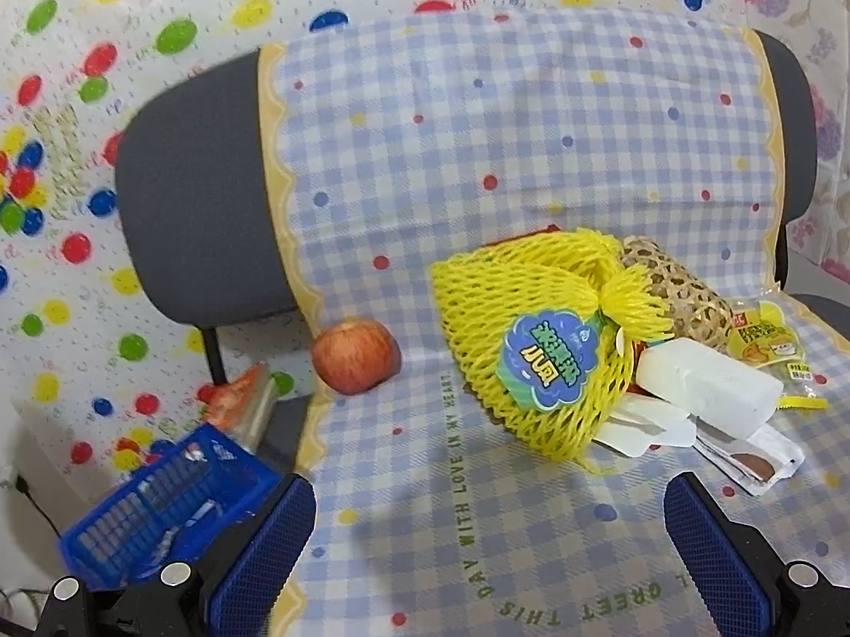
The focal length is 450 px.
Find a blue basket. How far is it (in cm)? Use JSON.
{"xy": [171, 523], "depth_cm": 27.5}
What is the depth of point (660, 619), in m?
0.202
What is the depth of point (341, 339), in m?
0.401
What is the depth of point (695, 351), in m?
0.323
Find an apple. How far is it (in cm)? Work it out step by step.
Position in the image: (357, 357)
Edges: (340, 323), (371, 388)
Apparent size = sqrt((371 - 340)^2 + (388 - 323)^2) = 72 px
Real size ≈ 6.8 cm
Distance from the camera = focal length * real size / apparent size = 450 * 6.8 / 72 = 42.5 cm
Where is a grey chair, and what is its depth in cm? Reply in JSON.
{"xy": [193, 202], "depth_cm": 35.4}
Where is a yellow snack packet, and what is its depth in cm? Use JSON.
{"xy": [772, 337], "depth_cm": 37.0}
